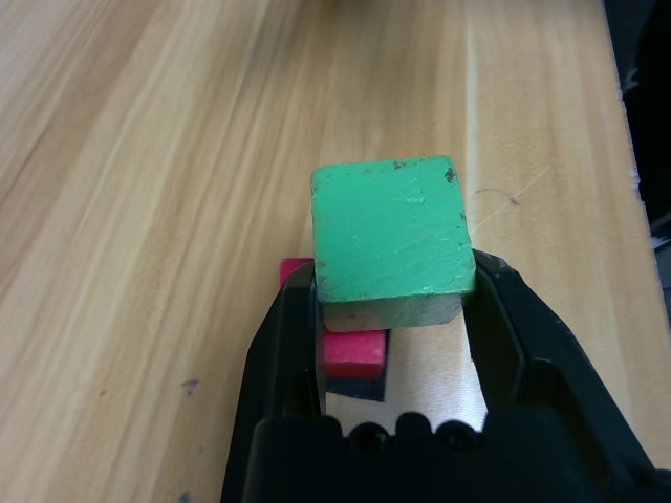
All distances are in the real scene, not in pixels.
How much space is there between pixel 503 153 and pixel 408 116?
0.190 feet

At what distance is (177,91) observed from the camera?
0.809 ft

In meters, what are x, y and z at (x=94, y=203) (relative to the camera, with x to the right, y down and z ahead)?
(-0.125, -0.026, 0.214)

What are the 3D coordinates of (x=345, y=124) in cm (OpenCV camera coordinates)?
(0.6, -7.5, 24.0)

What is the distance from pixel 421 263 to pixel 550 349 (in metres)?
0.04

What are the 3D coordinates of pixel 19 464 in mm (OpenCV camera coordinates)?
(-124, 83, 162)

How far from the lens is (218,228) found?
0.21 m

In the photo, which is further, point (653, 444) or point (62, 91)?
point (62, 91)

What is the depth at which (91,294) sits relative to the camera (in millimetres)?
193

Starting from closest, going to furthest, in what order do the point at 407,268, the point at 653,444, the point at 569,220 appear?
the point at 407,268, the point at 653,444, the point at 569,220

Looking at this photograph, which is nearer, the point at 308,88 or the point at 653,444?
the point at 653,444

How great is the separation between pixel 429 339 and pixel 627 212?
0.13 m

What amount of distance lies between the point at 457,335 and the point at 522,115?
142mm

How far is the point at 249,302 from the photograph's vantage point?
0.637 ft

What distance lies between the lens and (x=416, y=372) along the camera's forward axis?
0.18 m

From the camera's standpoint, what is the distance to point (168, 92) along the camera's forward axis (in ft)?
0.81

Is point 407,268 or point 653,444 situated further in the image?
point 653,444

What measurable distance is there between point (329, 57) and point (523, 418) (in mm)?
253

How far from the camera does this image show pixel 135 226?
0.687 ft

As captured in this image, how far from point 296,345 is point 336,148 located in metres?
0.16

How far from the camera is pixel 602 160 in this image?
0.23m

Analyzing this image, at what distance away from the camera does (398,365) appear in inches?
7.19

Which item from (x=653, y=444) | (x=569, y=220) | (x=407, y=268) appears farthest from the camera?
(x=569, y=220)
